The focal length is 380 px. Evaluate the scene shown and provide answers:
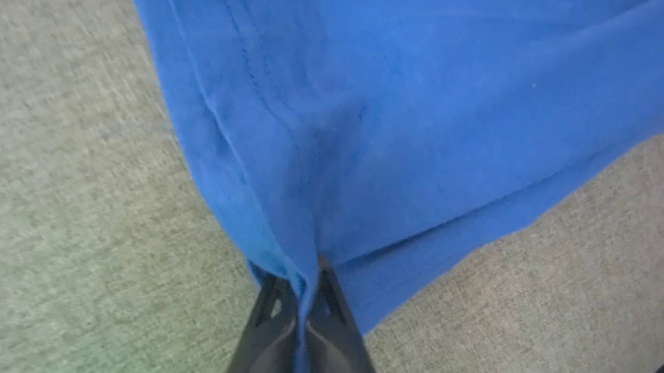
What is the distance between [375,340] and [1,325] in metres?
0.10

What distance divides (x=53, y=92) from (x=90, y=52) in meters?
0.01

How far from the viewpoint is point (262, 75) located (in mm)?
107

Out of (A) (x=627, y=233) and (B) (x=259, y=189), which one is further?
(A) (x=627, y=233)

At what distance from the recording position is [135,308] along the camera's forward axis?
0.302 feet

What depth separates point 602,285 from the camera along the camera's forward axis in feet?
0.45

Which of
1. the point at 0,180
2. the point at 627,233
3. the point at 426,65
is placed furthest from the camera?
the point at 627,233

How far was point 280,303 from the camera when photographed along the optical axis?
3.30 inches

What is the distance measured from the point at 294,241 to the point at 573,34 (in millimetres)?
116

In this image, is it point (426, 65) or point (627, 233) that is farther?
point (627, 233)

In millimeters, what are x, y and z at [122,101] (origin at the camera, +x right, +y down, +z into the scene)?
(-55, -23, 100)

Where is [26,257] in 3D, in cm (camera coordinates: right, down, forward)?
(-7.5, 1.7, 8.9)

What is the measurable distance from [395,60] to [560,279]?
0.09m

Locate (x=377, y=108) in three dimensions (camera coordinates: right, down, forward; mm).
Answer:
(13, -22, 113)

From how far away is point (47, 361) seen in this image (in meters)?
0.09

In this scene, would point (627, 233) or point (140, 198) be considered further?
point (627, 233)

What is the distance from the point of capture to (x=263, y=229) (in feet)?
0.30

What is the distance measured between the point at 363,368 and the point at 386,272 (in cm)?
4.7

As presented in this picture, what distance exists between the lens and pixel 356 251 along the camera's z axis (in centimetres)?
10.7

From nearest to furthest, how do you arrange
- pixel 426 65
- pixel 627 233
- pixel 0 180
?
pixel 0 180
pixel 426 65
pixel 627 233

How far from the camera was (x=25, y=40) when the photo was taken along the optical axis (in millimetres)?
99

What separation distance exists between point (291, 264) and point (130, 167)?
50 millimetres

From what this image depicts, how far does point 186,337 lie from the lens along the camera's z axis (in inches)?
3.71
